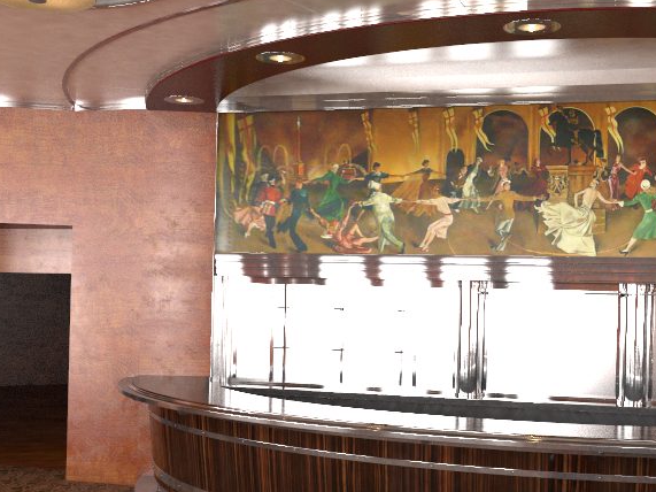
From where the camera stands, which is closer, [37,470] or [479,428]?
[479,428]

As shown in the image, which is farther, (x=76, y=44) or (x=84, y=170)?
(x=84, y=170)

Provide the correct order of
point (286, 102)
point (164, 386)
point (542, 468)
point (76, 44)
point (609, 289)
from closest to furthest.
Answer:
point (542, 468), point (76, 44), point (164, 386), point (609, 289), point (286, 102)

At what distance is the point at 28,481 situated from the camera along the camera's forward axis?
9.58m

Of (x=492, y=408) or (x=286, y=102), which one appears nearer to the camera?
(x=492, y=408)

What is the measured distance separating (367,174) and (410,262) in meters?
0.91

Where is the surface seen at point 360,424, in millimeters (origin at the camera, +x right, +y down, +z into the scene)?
(196, 1087, 6148)

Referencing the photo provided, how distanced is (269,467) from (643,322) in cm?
368

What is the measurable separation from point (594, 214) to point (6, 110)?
18.1 feet

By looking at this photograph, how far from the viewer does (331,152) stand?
9461mm

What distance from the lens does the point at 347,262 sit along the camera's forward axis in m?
9.32

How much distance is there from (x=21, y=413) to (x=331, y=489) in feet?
33.8

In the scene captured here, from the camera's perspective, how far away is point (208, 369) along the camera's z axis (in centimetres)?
959

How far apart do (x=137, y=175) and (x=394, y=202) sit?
2456 millimetres

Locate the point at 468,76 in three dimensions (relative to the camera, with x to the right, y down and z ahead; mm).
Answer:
(1234, -1487, 9086)

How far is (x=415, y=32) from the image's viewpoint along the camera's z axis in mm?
6727

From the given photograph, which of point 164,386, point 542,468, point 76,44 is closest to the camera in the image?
point 542,468

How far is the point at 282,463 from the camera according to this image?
264 inches

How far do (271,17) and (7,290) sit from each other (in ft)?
49.5

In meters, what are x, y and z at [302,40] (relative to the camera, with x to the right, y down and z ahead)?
(-0.17, -1.39, 7.00)

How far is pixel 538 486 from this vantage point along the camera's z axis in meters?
5.91

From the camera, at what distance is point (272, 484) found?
6.76 m

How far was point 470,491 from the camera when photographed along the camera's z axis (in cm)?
603
